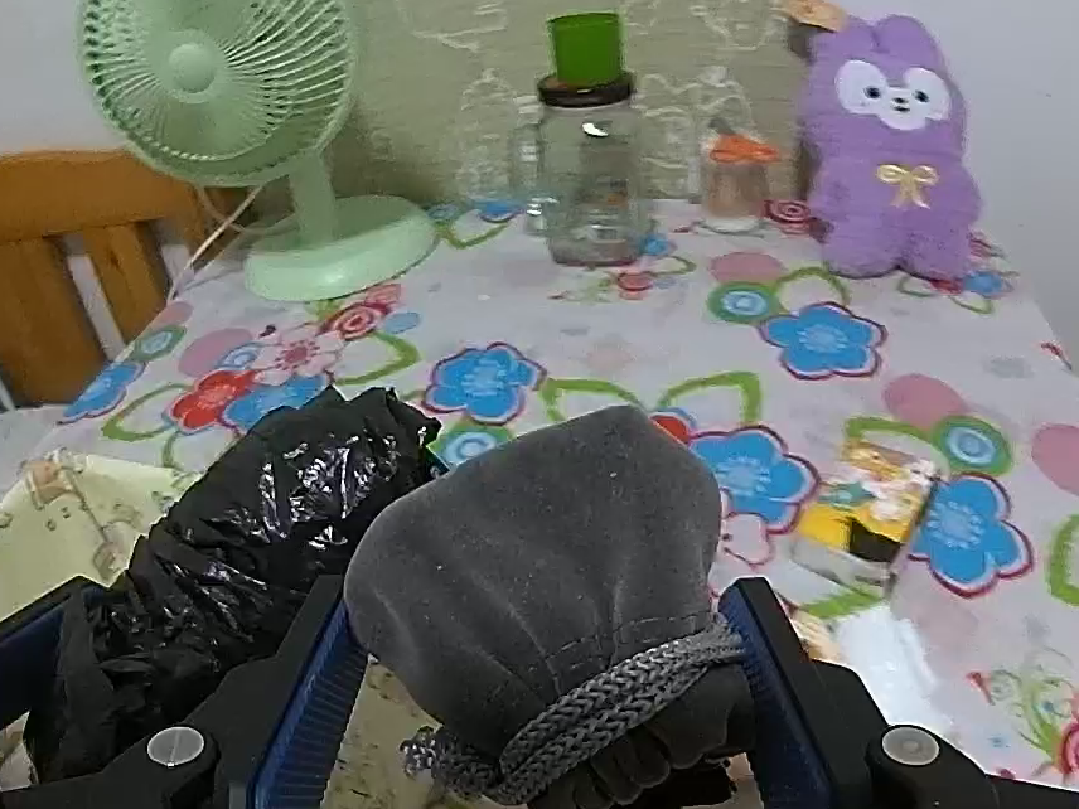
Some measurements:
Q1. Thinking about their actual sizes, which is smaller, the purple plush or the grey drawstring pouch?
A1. The grey drawstring pouch.

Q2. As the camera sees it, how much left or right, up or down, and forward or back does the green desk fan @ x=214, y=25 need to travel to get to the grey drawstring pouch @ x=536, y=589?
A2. Right by 20.9 cm, down by 26.4 cm and back by 32.9 cm.

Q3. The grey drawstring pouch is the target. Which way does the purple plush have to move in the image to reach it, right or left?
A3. Left.

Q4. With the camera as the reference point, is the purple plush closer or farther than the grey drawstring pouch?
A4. Farther.

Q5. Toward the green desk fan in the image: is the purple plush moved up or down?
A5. Up.

